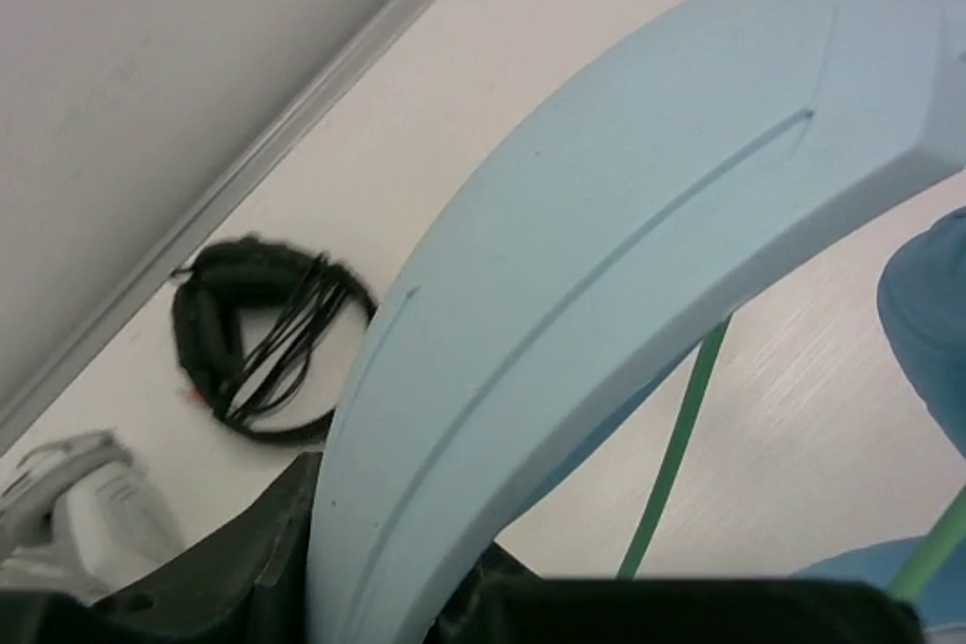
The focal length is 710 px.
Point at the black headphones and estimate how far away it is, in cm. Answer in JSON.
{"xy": [242, 274], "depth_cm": 56.2}
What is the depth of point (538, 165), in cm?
8.1
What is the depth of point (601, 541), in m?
0.496
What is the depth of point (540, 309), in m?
0.068
